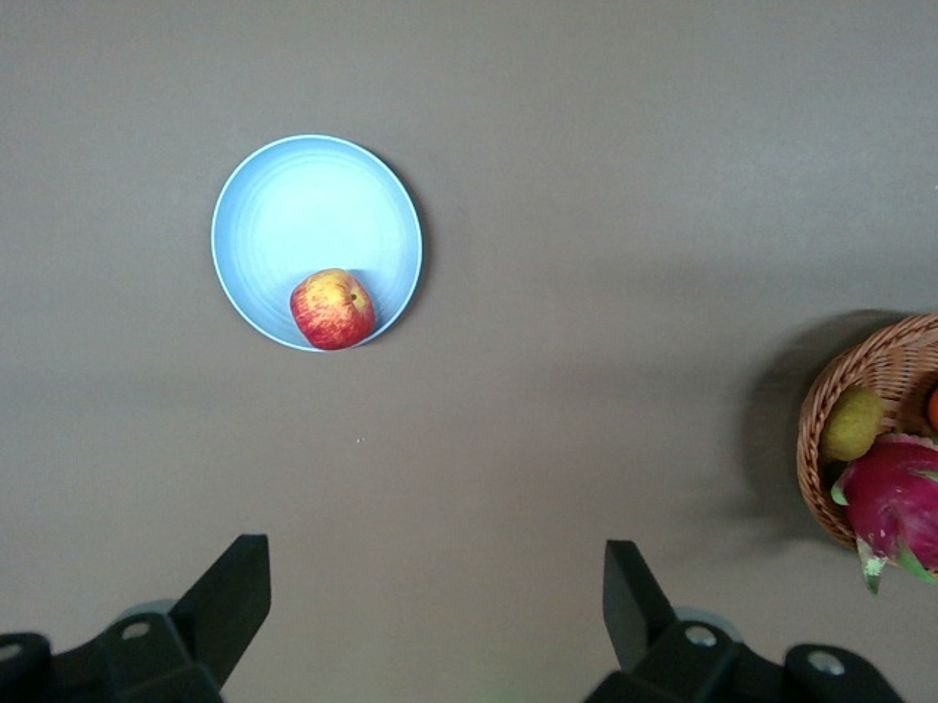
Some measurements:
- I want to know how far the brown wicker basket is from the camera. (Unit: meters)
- 0.539 metres
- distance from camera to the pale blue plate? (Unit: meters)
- 0.541 metres
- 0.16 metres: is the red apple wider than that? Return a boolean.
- false
